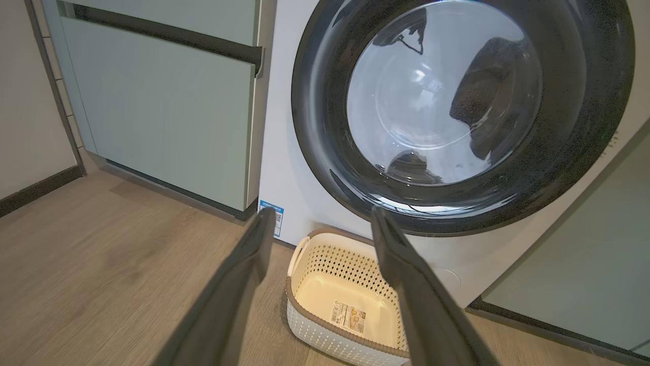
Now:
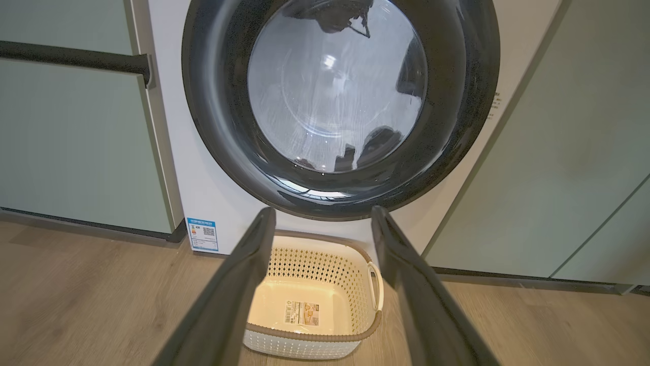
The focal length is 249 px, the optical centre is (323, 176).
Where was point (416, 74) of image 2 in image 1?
[526, 97]
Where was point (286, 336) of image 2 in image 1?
[338, 334]
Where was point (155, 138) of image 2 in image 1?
[252, 123]
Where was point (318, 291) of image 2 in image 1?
[367, 299]
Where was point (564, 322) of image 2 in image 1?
out of view
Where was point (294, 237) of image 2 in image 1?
[352, 239]
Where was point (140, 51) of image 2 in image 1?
[258, 43]
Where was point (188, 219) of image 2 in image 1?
[260, 201]
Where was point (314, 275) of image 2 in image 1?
[365, 283]
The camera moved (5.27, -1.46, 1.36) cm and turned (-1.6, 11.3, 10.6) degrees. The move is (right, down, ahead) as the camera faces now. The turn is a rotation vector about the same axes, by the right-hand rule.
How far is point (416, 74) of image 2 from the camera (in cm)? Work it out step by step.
Match in image 1: (526, 97)
Lens distortion: too large to triangulate
Estimated depth ≈ 39.2 cm
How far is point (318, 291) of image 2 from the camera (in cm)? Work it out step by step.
Match in image 1: (367, 299)
Lens distortion: small
With the camera's turn undone = (367, 299) rotated by (1.6, -11.3, -10.6) degrees = (338, 282)
Parallax in x = 338 - 318 = 20 px
Pixels from centre = 338 - 323 = 15 px
Depth = (focal length * move right - pixels from centre * move ahead) / parallax = (249 * 5.27 - 15 * 1.36) / 20 = (1312.23 - 20.4) / 20 = 1291.83 / 20 = 64.6 cm
